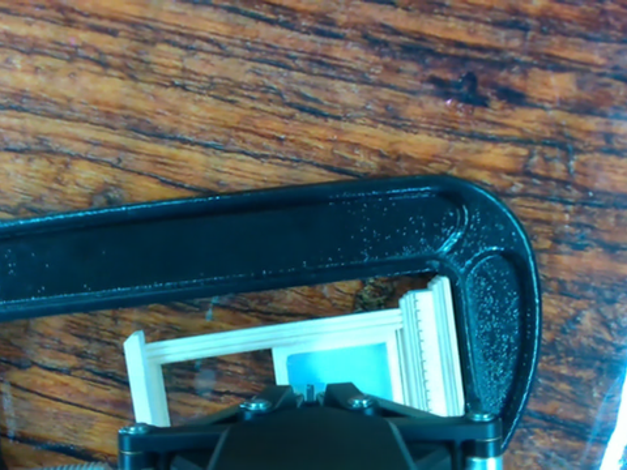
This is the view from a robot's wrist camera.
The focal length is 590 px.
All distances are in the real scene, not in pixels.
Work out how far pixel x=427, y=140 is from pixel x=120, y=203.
14.8 cm
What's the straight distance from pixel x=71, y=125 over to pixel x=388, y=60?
15.0 cm
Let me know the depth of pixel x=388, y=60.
27.8 cm
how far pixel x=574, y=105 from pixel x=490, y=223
7.3 cm
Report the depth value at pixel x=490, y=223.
26.9 cm
